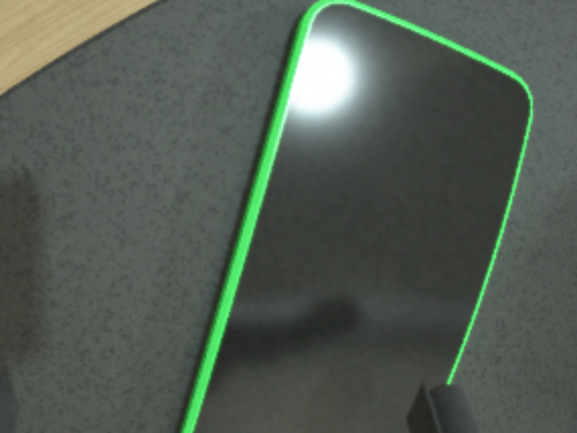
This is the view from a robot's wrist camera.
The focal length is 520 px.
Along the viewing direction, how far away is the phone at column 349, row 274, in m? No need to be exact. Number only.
0.13

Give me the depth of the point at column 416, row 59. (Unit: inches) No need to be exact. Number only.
5

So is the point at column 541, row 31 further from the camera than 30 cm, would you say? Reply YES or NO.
NO

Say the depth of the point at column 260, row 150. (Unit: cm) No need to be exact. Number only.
13

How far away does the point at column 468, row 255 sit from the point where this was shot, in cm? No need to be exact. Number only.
14

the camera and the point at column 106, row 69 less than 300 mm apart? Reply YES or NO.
YES

